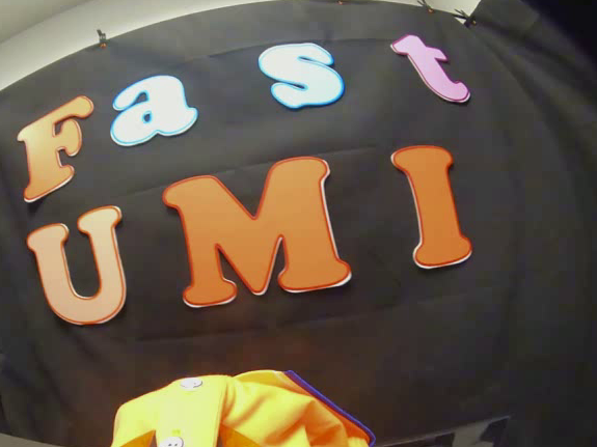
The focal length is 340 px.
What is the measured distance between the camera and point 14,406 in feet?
1.92

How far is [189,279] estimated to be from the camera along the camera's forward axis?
721 mm

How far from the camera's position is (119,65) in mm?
829

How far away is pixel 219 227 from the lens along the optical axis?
0.74 m

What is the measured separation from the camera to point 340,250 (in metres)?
0.75

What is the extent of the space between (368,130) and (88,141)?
739 millimetres

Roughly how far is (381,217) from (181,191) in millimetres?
472

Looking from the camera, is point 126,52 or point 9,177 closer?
point 9,177

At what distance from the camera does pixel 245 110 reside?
2.647 feet

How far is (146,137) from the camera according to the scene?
0.78 metres

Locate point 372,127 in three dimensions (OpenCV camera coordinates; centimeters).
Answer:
(20.6, -28.5, 81.6)

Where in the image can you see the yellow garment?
(239, 424)

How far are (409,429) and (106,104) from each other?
4.331 feet

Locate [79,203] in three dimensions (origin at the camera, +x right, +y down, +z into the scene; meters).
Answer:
(-0.554, -0.081, 0.736)

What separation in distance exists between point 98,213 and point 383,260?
0.70m

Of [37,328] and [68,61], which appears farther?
[68,61]

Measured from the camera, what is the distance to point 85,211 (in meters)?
0.73

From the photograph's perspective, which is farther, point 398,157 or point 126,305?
point 398,157
